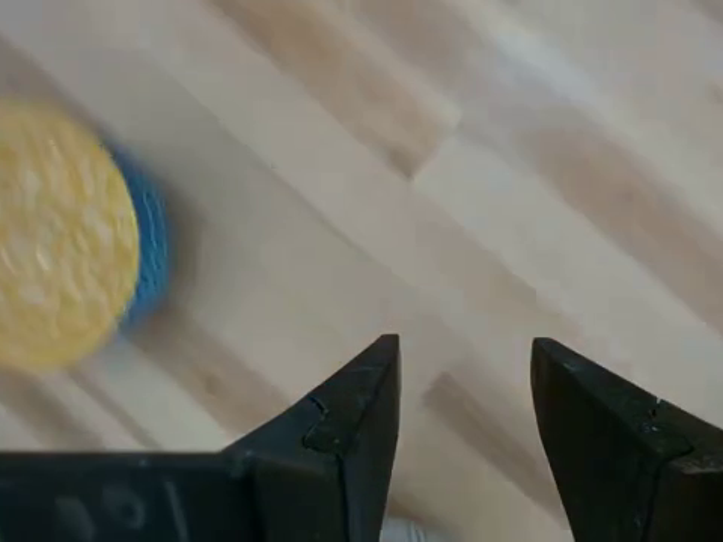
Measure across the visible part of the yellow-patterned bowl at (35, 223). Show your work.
Actual size ≈ 12.1 cm
Edge pixels: (36, 104), (36, 368)
Apparent size = 368 − 104 = 264 px
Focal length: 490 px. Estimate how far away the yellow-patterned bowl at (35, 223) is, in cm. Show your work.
Depth = focal length × actual size ÷ apparent size = 490 × 12.1 ÷ 264 = 22.5 cm
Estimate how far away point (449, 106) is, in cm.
25.5
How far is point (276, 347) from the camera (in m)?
0.276
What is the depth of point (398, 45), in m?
0.254
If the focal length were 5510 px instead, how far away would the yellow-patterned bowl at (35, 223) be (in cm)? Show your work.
Depth = focal length × actual size ÷ apparent size = 5510 × 12.1 ÷ 264 = 252.5 cm
